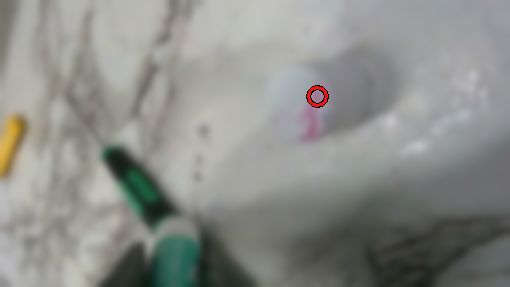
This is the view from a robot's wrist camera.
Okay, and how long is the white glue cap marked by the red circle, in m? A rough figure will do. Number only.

0.03

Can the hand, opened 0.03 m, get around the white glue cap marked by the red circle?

Yep.

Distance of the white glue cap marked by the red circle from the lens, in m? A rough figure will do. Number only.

0.10

